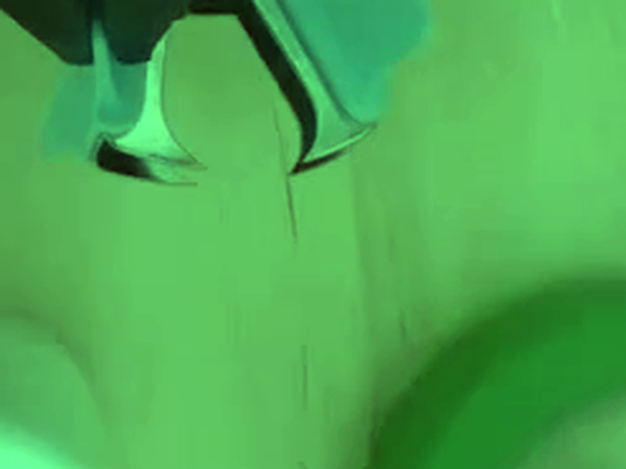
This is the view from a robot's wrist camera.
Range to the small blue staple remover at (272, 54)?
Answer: I'd estimate 5.5 inches.
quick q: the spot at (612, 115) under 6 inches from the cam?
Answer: no
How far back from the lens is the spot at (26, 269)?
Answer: Somewhere near 6.6 inches.
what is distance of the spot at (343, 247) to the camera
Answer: Approximately 7.3 inches.
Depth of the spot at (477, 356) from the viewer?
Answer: Somewhere near 7.2 inches.
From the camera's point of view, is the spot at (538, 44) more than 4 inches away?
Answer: yes
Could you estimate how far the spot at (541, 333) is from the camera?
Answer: Maybe 7.1 inches.
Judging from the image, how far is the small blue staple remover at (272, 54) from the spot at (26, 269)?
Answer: Looks like 2.8 inches.
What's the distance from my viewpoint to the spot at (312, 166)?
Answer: Depth: 7.1 inches.
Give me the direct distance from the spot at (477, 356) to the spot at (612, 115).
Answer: roughly 2.5 inches
